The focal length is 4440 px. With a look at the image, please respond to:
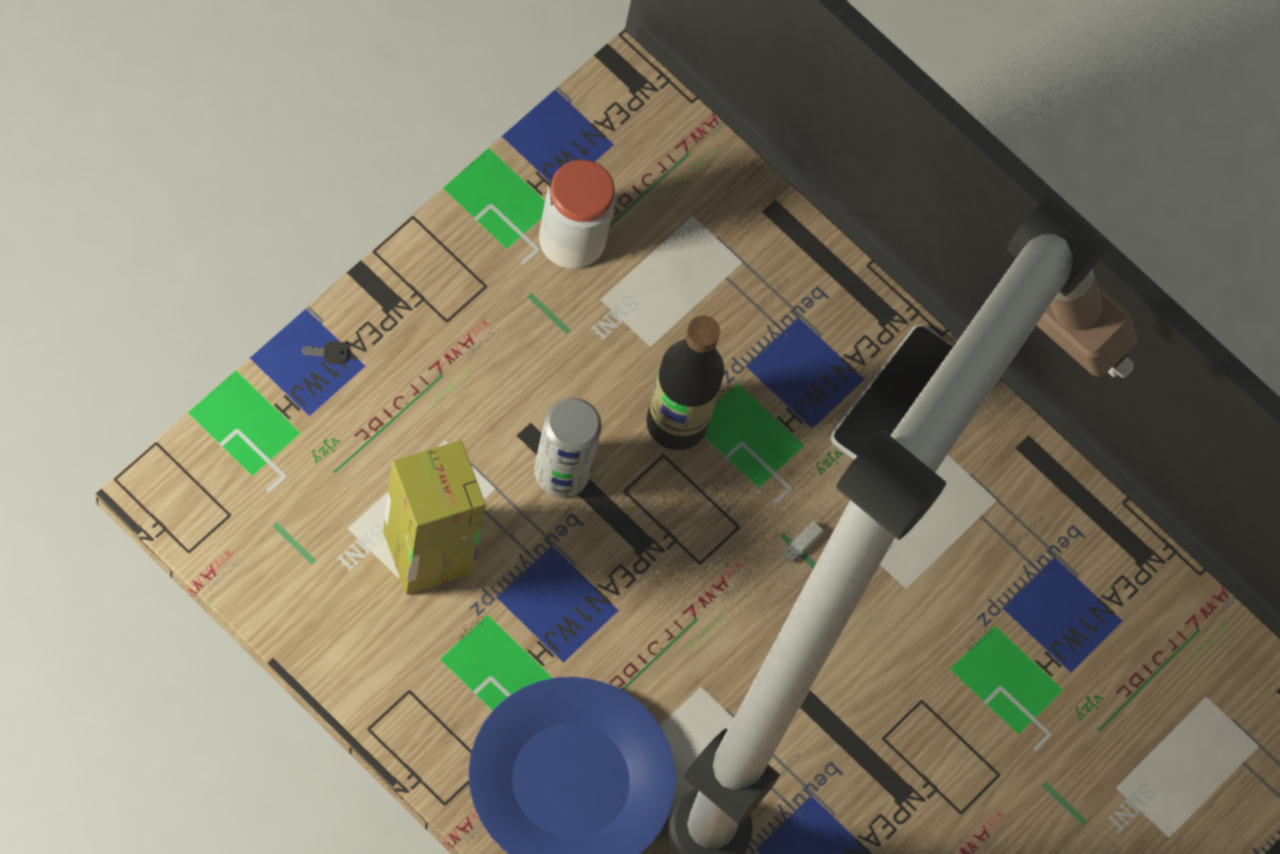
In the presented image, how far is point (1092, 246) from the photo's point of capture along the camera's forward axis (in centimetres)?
372.7

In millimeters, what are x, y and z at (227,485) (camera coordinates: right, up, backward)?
(-391, -55, -4205)

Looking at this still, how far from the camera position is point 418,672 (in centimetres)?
415.7

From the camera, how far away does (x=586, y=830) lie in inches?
161.95

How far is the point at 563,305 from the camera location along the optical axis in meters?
4.306

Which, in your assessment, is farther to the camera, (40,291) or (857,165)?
(40,291)

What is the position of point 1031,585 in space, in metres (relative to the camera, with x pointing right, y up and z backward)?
(0.375, -0.152, -4.249)

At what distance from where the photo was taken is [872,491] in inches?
134.80

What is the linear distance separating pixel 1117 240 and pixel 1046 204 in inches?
60.87

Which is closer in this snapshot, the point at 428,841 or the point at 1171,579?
the point at 1171,579

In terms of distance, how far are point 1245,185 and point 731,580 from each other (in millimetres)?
1336

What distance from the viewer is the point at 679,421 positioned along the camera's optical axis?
4.192 meters

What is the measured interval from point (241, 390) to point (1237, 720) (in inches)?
39.34

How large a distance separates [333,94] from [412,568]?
1.246 meters

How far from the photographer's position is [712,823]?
4016 mm

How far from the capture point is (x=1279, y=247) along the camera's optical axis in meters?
5.286

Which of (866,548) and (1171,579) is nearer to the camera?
(866,548)
